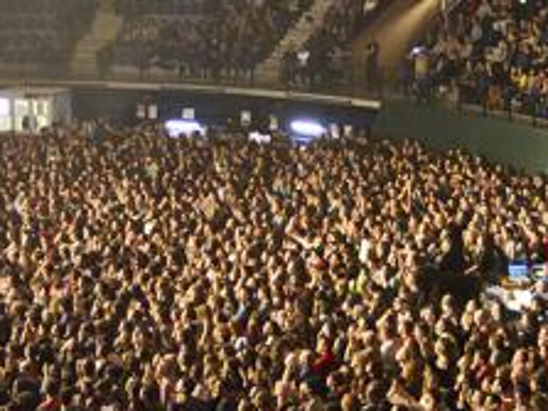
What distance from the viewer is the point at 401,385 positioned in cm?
1447

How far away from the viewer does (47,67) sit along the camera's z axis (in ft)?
138

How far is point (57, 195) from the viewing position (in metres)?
25.0

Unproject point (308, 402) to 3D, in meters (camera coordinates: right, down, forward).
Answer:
(0.25, 1.42, 14.14)

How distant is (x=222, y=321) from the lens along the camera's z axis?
17.1 m

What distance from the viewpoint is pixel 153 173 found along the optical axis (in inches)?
1040

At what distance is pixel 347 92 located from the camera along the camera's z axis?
1411 inches

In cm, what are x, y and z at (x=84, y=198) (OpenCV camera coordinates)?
(-241, -9, 2484)

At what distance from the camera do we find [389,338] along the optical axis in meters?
15.6

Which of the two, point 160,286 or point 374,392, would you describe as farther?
point 160,286

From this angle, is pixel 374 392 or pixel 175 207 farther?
pixel 175 207

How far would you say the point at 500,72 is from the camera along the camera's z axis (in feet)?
103

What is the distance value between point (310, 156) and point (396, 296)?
8877 millimetres

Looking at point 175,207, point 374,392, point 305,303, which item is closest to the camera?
point 374,392

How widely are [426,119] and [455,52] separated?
75.3 inches

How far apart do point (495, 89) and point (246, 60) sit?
9620 mm

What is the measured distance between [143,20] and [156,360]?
90.3ft

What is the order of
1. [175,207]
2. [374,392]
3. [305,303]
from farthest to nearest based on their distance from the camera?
[175,207], [305,303], [374,392]

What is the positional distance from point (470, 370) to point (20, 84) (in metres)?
28.6

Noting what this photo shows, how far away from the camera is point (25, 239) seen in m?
21.8

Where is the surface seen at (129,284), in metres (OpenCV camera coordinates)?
(-1.43, 0.77, 19.14)

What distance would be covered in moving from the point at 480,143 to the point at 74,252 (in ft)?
33.5
